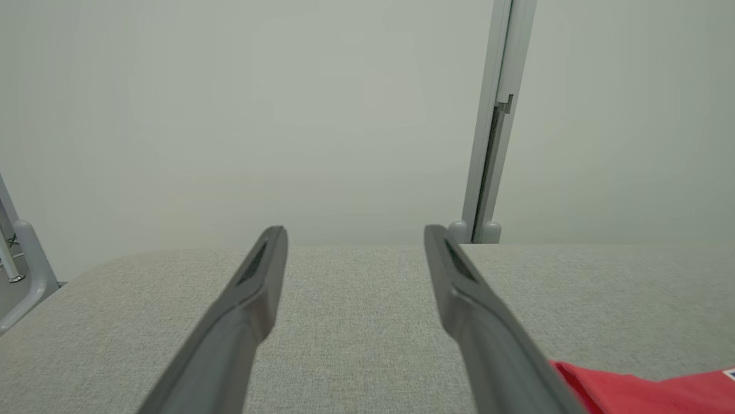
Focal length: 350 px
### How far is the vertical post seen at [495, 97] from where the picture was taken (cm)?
65.8

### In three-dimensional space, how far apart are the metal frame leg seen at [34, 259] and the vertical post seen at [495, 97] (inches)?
42.6

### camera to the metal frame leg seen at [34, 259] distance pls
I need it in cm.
76.5

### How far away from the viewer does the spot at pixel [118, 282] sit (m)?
0.363

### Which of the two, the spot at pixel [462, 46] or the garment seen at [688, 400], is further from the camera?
spot at pixel [462, 46]

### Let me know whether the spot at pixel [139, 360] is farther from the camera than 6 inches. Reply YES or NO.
YES

